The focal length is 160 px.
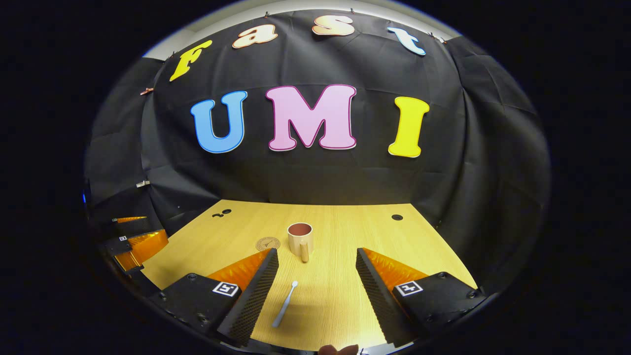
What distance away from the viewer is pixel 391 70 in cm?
43.5

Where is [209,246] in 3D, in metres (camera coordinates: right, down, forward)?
(-0.397, 0.270, 0.455)

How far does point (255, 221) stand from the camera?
64.2 cm

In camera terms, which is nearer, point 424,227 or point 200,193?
point 424,227

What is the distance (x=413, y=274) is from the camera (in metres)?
0.080

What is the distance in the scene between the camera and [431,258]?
339 mm

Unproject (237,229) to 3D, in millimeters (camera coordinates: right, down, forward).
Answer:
(-324, 218, 582)

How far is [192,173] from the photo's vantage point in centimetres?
70.5

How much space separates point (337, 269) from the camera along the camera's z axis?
1.218ft

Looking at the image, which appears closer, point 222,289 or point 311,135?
point 222,289

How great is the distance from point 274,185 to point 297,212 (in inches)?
6.92

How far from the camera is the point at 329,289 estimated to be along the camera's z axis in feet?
1.006

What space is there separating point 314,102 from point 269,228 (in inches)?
22.90

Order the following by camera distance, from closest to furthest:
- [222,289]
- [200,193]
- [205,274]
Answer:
[222,289], [205,274], [200,193]

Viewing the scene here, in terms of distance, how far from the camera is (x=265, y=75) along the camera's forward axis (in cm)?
48.3

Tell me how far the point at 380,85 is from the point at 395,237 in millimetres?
651

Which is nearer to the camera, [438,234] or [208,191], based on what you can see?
[438,234]

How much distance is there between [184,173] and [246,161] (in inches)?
18.50

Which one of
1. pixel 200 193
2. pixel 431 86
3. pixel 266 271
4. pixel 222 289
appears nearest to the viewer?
pixel 222 289

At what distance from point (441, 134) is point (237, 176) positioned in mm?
994

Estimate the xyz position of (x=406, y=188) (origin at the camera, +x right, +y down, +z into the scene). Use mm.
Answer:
(427, 32, 663)

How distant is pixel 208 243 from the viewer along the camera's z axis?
46.8cm

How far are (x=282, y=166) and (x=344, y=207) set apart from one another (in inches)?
13.94
